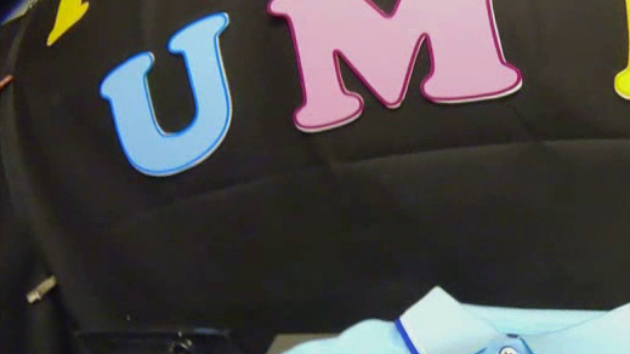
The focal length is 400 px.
Input: Give me the depth of pixel column 391, row 141.
(A) 611 mm
(B) 1754 mm
(C) 361 mm
(D) 1035 mm
Output: A
Input: Give me the depth of pixel column 551, row 120.
(A) 218 mm
(B) 332 mm
(C) 142 mm
(D) 508 mm
Output: D
Input: Give me the depth of pixel column 264, row 234.
(A) 1151 mm
(B) 737 mm
(C) 2808 mm
(D) 1797 mm
Output: B
Input: Give me the depth of pixel column 558, row 244.
(A) 197 mm
(B) 396 mm
(C) 280 mm
(D) 561 mm
Output: D
Input: Give me the depth of pixel column 382, row 96.
(A) 930 mm
(B) 379 mm
(C) 242 mm
(D) 593 mm
Output: D
Input: Give me the depth of pixel column 528, row 68.
(A) 877 mm
(B) 1540 mm
(C) 284 mm
(D) 499 mm
Output: D
Input: Give me the range from the camera to pixel column 556, row 50.
(A) 473 mm
(B) 1540 mm
(C) 853 mm
Output: A
Input: Distance between pixel column 558, row 244 and pixel column 264, row 234 please
(A) 527 mm
(B) 1043 mm
(C) 2061 mm
(D) 4074 mm
Output: A
